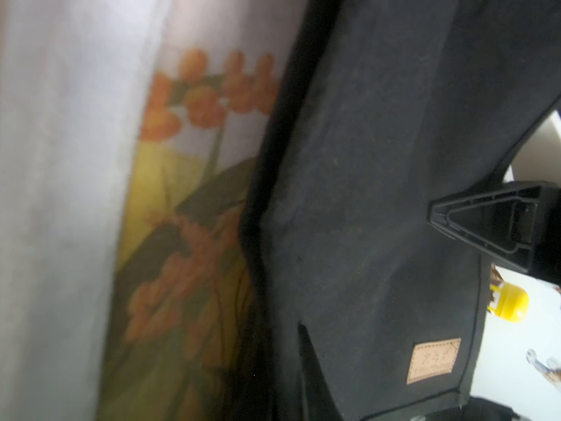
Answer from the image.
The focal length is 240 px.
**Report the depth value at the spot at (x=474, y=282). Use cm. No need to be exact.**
Around 19 cm.

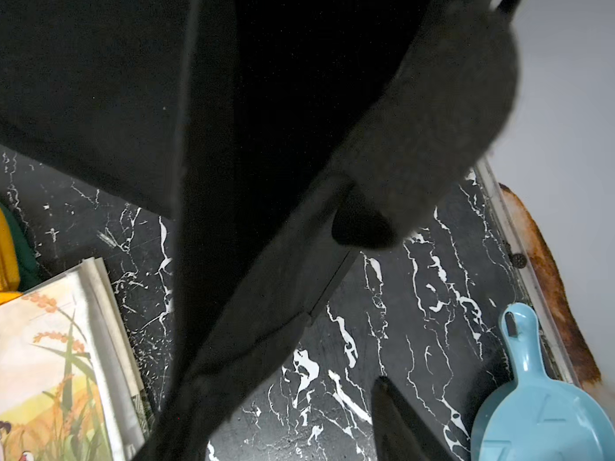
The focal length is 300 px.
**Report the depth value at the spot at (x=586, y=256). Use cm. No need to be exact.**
Around 33 cm.

